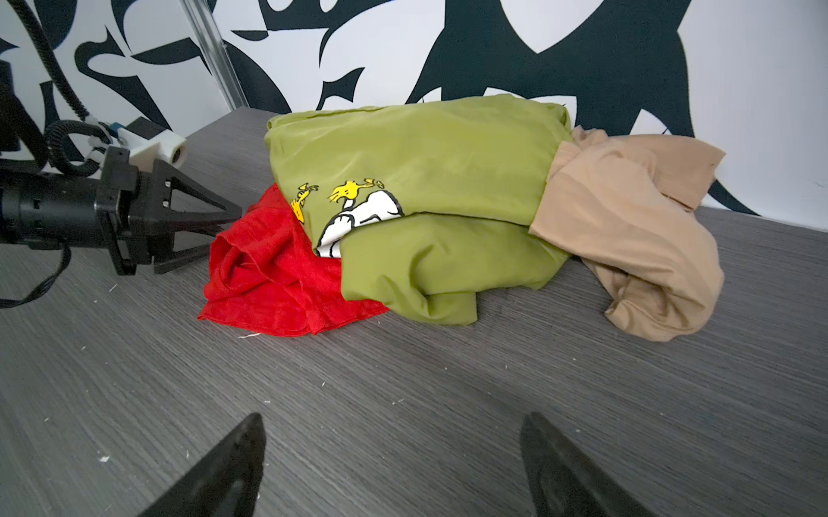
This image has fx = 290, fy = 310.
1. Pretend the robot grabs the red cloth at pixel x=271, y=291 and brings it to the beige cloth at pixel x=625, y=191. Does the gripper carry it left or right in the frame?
Right
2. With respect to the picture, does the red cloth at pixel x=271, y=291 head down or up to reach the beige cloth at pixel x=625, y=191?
Up
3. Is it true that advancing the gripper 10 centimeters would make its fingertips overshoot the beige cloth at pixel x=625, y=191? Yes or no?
No
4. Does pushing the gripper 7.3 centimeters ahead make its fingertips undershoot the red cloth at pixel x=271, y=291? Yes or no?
Yes
